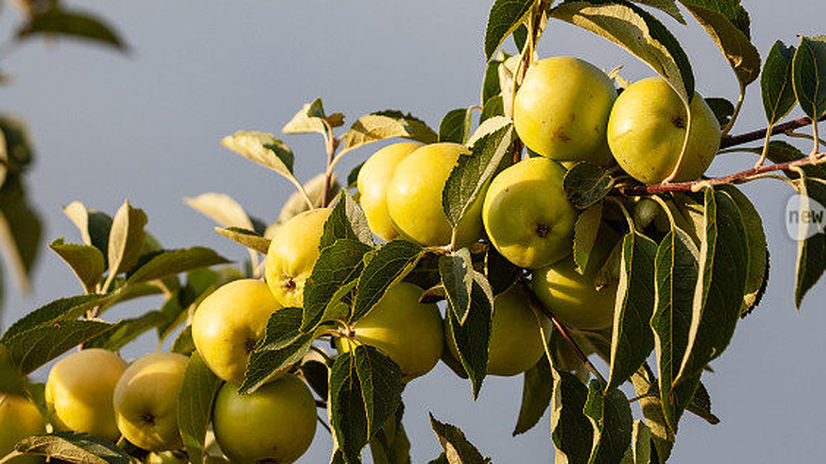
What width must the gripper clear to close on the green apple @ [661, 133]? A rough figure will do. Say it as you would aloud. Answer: sixty-two millimetres
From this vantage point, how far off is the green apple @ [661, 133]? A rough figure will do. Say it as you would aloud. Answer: eight hundred seventy-one millimetres
